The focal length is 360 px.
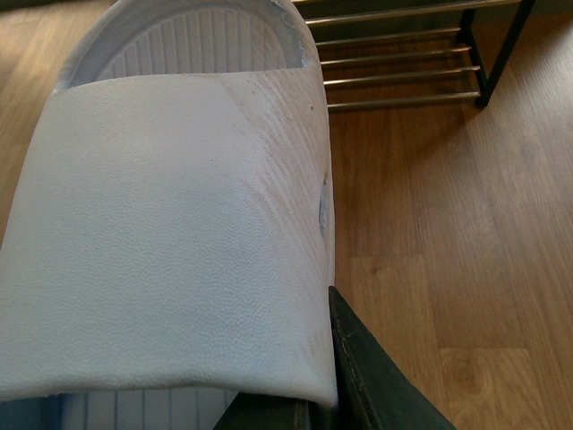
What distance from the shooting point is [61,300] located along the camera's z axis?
63mm

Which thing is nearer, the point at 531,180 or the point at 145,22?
the point at 145,22

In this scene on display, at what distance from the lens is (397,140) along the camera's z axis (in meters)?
0.594

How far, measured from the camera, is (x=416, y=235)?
51.2cm

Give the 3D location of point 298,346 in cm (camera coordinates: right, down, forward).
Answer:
(0.2, 2.4, 6.8)

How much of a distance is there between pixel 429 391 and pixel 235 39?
448 millimetres

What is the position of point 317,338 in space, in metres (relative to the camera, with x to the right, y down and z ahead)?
(0.006, 0.023, 0.069)

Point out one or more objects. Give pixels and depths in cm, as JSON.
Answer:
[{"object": "held slide", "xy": [180, 225], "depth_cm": 6.6}]

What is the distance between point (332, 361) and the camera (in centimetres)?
6.9

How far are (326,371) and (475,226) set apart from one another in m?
0.512

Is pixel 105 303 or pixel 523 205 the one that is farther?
pixel 523 205

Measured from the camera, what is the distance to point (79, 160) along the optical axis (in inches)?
2.95

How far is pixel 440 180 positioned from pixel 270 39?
0.504 meters

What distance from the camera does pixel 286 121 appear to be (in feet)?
0.268

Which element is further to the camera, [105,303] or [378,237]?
[378,237]

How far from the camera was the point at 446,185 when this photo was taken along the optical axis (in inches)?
21.31

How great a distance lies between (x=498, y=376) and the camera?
1.373 ft

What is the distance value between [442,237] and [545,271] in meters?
0.133
